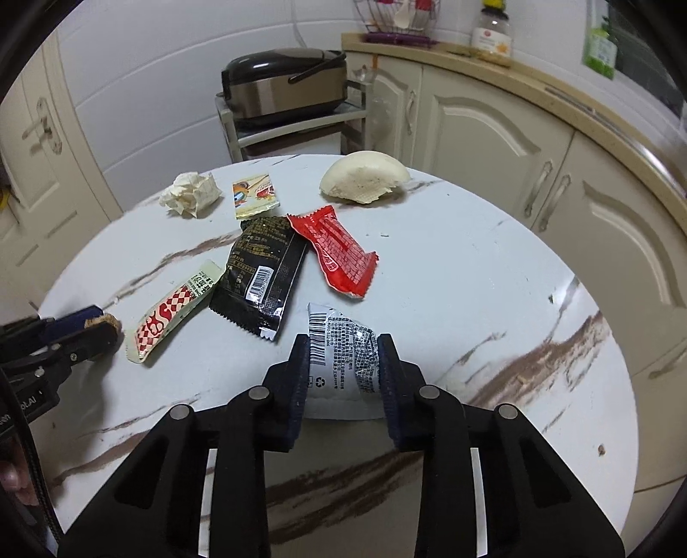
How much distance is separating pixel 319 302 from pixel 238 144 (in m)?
0.630

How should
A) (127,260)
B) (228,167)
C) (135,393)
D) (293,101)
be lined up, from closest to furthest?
(135,393)
(127,260)
(228,167)
(293,101)

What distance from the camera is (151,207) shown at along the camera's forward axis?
8.94 inches

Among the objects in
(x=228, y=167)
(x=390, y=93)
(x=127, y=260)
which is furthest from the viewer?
(x=390, y=93)

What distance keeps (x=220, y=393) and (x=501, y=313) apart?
161 millimetres

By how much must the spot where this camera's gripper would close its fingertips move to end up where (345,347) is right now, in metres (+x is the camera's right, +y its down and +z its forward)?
(0.001, -0.005, -0.013)

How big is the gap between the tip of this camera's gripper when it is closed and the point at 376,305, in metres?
0.031

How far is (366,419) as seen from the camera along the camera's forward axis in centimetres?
10.6

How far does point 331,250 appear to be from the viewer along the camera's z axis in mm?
152

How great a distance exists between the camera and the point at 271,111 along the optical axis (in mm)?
572

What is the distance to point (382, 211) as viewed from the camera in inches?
7.56

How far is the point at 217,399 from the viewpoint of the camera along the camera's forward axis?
11.2 cm

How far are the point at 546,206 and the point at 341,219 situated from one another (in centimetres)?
47.0

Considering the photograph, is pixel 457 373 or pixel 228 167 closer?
pixel 457 373

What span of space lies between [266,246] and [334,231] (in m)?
0.042

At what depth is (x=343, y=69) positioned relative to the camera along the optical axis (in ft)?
1.856

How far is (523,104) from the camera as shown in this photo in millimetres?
334

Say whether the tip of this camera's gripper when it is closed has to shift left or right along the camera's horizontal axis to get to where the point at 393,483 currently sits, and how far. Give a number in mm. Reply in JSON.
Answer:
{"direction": "right", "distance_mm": 22}

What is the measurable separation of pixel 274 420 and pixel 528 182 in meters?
0.580

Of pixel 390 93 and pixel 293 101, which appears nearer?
pixel 293 101

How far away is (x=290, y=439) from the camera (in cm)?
6.5

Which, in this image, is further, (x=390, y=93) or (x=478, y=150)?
(x=390, y=93)

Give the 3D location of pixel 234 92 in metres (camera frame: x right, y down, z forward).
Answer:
(-0.274, -0.474, 0.524)

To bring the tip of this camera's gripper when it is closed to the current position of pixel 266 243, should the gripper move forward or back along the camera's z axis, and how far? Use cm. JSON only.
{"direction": "forward", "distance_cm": 2.1}

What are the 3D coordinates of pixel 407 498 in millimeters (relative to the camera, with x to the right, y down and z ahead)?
(29, 96, 82)

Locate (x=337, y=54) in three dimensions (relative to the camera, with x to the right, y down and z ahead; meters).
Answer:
(-0.010, -0.612, 0.542)

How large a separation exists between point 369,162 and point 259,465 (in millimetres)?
185
